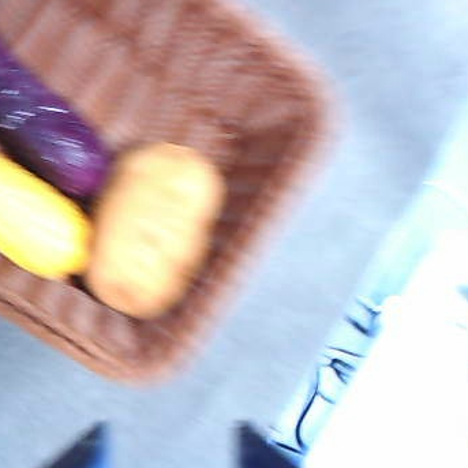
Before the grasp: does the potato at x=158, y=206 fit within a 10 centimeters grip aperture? Yep
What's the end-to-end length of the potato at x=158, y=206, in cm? 9.5
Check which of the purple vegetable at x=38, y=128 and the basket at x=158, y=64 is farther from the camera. basket
